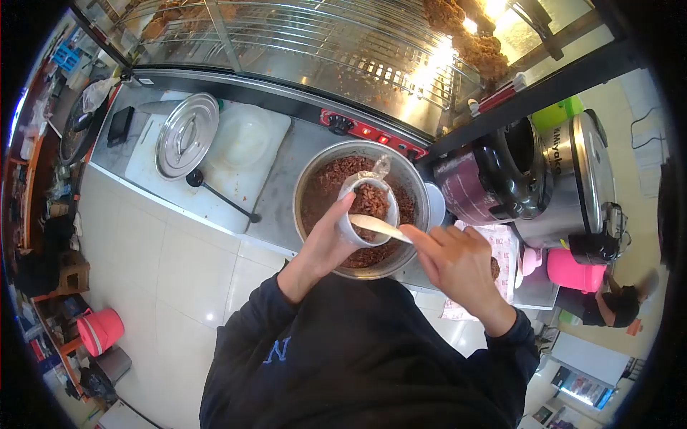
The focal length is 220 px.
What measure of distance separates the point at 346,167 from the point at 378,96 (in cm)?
15.7

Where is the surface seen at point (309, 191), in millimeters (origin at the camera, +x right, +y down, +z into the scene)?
(-55, -40, 416)

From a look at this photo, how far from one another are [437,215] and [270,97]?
47.7 centimetres

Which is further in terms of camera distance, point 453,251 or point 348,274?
point 348,274

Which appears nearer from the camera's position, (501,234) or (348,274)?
(348,274)

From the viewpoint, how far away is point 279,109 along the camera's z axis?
46.2cm

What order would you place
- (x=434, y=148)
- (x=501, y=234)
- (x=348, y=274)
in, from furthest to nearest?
(x=501, y=234) → (x=434, y=148) → (x=348, y=274)

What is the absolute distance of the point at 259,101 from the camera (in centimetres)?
45.3

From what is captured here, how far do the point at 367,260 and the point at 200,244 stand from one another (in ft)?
3.965

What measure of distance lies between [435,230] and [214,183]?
0.439 metres

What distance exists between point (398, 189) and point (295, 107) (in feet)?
0.976

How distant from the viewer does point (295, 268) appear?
0.293 metres

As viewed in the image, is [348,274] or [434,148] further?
[434,148]

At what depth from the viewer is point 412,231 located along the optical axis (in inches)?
10.11

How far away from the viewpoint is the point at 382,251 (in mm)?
439

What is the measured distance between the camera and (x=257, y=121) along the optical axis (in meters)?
0.447

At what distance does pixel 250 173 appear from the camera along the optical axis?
445mm

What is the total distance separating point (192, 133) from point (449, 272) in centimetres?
57.7

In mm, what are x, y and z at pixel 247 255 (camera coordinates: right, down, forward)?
(-556, 261, 1257)

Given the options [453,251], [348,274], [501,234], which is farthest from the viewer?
[501,234]

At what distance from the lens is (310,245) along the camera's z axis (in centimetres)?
28.2

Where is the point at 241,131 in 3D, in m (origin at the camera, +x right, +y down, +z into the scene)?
(-0.218, -0.183, 0.440)

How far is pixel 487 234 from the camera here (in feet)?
1.709
